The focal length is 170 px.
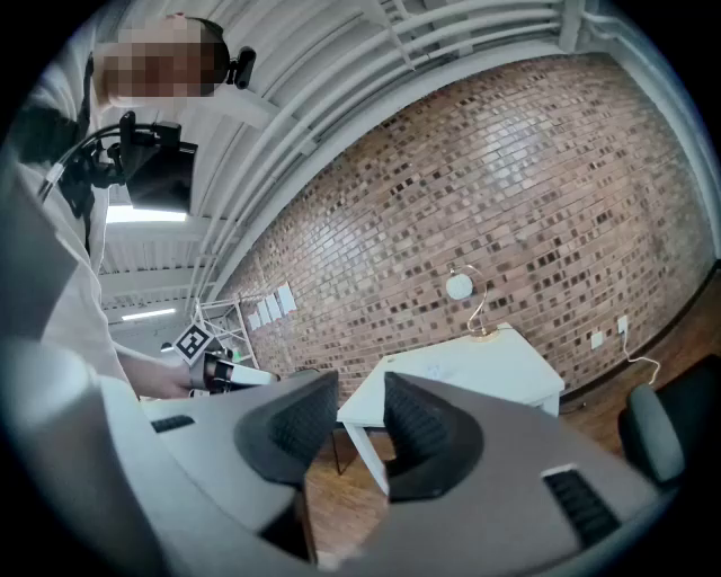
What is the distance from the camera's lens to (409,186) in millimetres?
994

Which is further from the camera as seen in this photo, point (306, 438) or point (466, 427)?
point (306, 438)

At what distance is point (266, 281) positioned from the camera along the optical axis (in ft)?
6.10

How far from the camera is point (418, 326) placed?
1.05m

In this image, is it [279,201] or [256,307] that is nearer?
[279,201]

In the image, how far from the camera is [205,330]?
23.6 centimetres

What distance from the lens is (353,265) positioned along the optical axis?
1255 mm

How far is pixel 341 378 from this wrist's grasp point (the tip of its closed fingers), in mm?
1535

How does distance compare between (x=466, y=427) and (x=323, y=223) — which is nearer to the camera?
(x=466, y=427)

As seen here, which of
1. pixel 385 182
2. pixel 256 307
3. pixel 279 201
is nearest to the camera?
pixel 385 182

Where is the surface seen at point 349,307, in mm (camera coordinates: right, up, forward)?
(-74, -159, 1306)

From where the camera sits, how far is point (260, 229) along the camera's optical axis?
1.84 metres

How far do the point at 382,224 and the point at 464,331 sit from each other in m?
0.87

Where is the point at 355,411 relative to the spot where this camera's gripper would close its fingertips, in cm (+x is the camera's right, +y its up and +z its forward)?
(-0.9, -46.1, 49.7)

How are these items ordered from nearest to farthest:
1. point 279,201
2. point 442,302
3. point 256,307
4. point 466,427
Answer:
point 466,427, point 442,302, point 279,201, point 256,307

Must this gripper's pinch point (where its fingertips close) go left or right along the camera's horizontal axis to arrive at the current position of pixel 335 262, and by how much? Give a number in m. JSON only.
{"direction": "left", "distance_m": 0.185}

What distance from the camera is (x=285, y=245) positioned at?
1626mm

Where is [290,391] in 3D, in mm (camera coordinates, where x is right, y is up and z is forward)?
(-34, -51, 72)

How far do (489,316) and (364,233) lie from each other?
96.9 cm

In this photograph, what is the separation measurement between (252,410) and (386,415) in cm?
8.5

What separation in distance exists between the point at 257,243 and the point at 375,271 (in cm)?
162.9

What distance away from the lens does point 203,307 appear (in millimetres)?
1842

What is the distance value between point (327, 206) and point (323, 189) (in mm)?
170

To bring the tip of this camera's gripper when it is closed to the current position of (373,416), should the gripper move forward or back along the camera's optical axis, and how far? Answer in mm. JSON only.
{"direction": "forward", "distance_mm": 433}

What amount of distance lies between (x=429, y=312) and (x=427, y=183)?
82.2 centimetres

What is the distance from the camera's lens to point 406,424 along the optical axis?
77mm

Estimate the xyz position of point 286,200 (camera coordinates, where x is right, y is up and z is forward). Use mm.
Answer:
(-750, 897, 1569)
